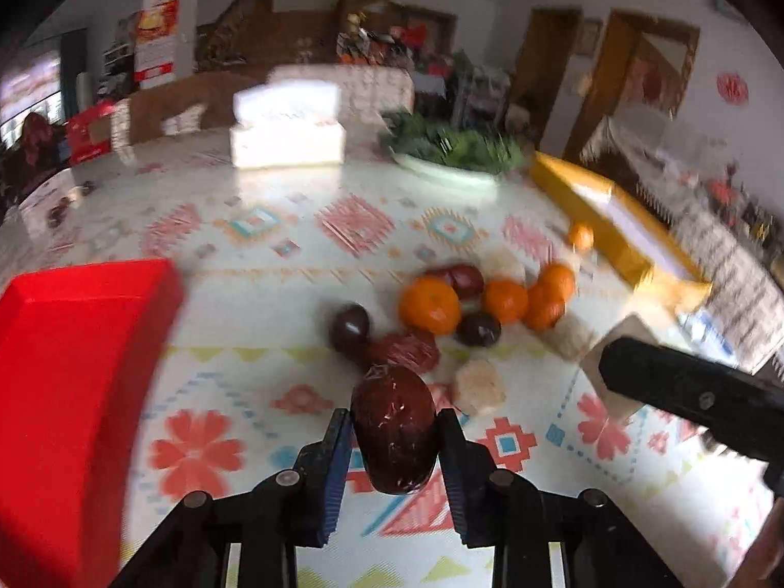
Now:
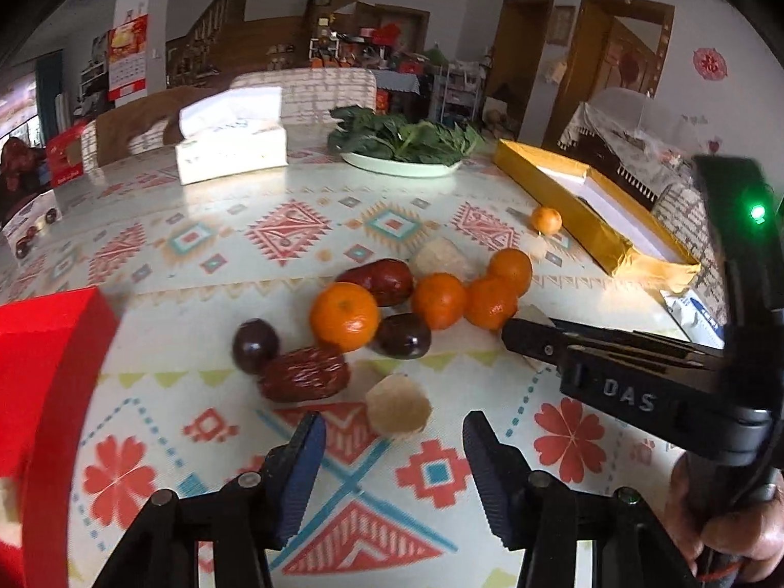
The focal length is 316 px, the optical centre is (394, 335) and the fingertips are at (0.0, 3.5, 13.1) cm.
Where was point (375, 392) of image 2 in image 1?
[463, 373]
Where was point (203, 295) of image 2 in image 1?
[279, 277]
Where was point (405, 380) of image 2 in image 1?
[486, 364]
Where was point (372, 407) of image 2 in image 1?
[460, 386]
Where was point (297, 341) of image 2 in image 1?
[387, 326]
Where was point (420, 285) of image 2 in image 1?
[489, 286]
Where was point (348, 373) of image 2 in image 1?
[438, 356]
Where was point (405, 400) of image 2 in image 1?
[488, 381]
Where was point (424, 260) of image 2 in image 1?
[485, 265]
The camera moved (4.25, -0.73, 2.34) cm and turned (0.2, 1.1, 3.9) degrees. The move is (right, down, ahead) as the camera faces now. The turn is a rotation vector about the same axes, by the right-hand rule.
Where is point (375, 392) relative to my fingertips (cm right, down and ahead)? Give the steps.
Same point in image 1: (463, 373)
Lens distortion: small
Without the rotation = (463, 373) rotated by (-0.2, -1.1, -3.9) degrees = (459, 369)
Disparity in x = 459 - 375 = 84 px
Pixels from centre = 459 - 394 = 65 px
Depth = (focal length · move right - pixels from centre · move ahead) / disparity = (316 · 4.25 - 65 · 2.34) / 84 = (1343 - 152.1) / 84 = 1190.9 / 84 = 14.2 cm
Right of the camera = (x - centre x) · depth / focal length = (375 - 394) · 14.2 / 316 = -0.9 cm
Down from the camera = (y - centre y) · depth / focal length = (392 - 335) · 14.2 / 316 = 2.6 cm
From the fingertips = (right, down, depth) - fingertips = (-0.9, 2.6, 14.2) - (0.0, 3.5, 13.1) = (-0.9, -0.9, 1.1) cm
Between the fingers? maybe
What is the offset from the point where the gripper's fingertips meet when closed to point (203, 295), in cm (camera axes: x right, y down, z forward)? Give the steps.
Same point in image 1: (279, 277)
Lens distortion: too large to triangulate
Depth ≈ 18.5 cm
Right of the camera ≈ -13.1 cm
Down from the camera ≈ -2.7 cm
From the fingertips = (right, down, depth) - fingertips = (-13.1, -2.7, 18.5) - (0.0, 3.5, 13.1) = (-13.1, -6.2, 5.4) cm
Between the fingers? no
